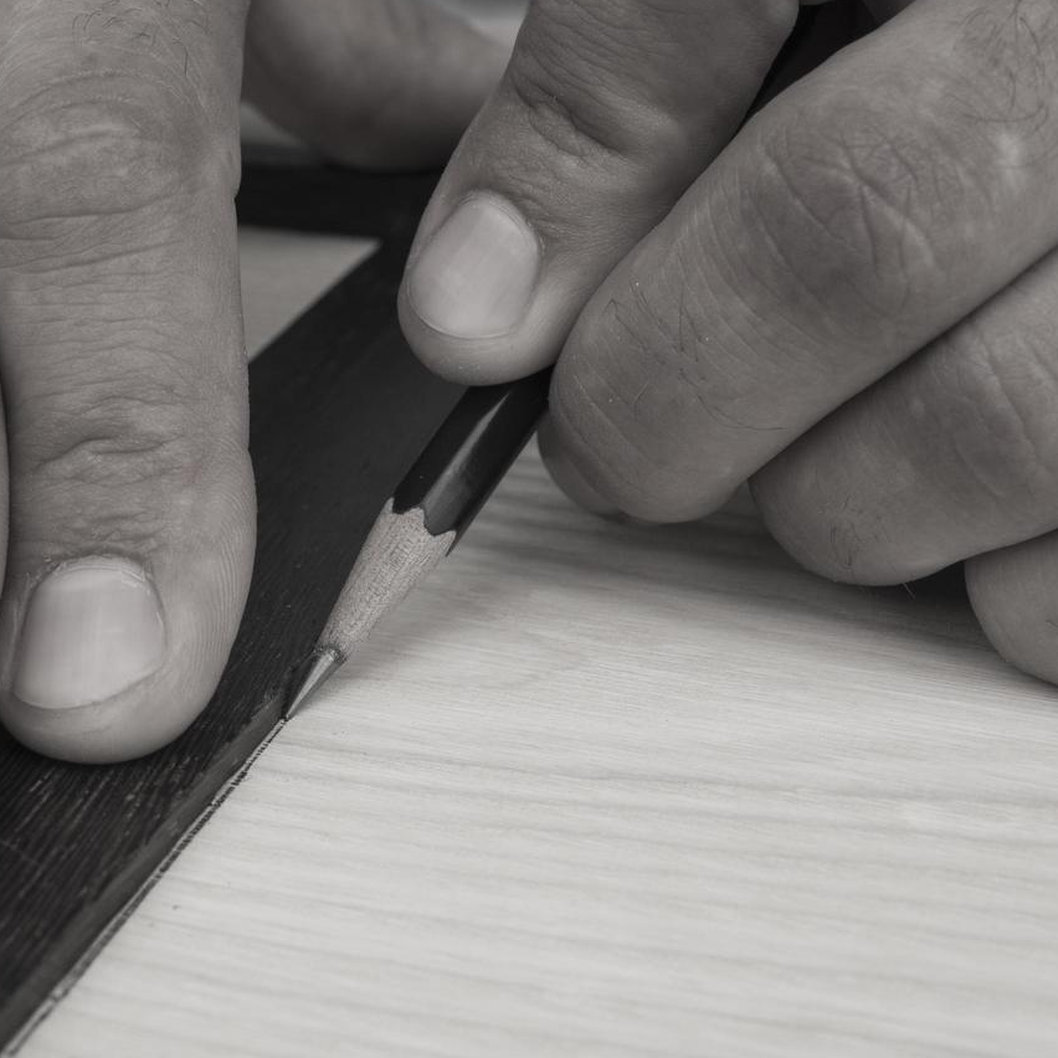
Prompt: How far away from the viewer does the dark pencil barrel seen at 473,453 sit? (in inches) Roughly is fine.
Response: Roughly 8 in.

